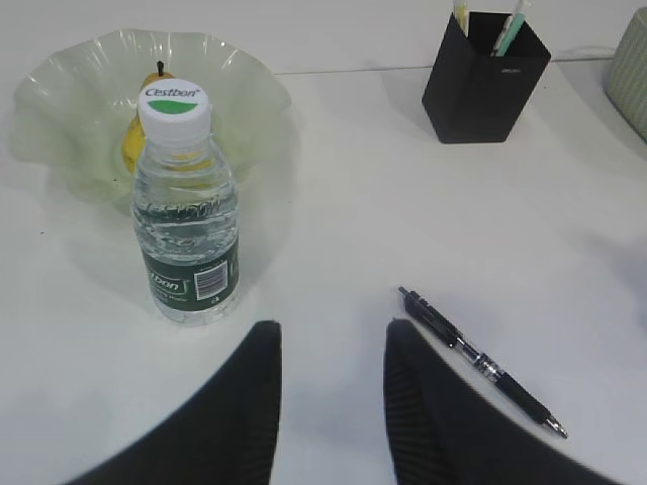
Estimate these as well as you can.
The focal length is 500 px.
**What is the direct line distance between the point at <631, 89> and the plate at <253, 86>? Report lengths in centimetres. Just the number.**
41.8

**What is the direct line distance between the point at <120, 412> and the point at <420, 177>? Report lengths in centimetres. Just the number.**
31.7

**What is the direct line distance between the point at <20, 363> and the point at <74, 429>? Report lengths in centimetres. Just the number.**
6.0

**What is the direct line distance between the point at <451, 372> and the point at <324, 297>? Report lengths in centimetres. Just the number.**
28.9

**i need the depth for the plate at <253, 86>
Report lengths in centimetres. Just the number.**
46.0

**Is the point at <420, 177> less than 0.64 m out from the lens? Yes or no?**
Yes

